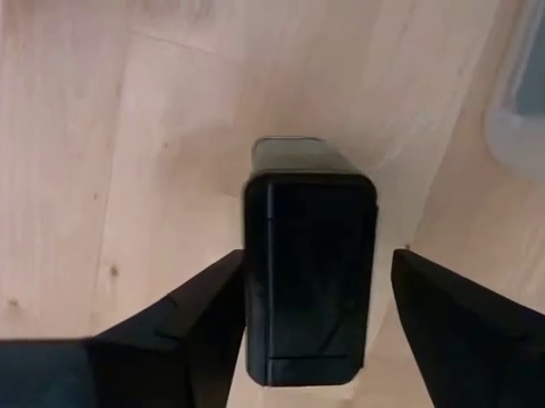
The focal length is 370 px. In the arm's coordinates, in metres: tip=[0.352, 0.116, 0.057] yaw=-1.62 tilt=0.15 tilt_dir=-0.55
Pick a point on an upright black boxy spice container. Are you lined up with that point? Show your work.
Upright black boxy spice container: pixel (309, 272)
Where the gripper would land: (319, 271)
Gap right in the picture ≈ -0.006 m
Gap up in the picture ≈ 0.008 m
Picture right, in the arm's axes = (cos(yaw), sin(yaw)) = (cos(-1.62), sin(-1.62)) = (-0.049, -0.999)
Picture up, in the arm's axes = (-sin(yaw), cos(yaw)) = (0.999, -0.049)
Move = gap right · picture right + gap up · picture up = -0.006 · (-0.049, -0.999) + 0.008 · (0.999, -0.049) = (0.008, 0.006) m
New position = tip + move = (0.352, 0.116) + (0.008, 0.006) = (0.360, 0.122) m
Distance to move = √(0.008² + 0.006²) = 0.010 m
Lined up (within 0.02 m)? 0.010 < 0.02, so yes
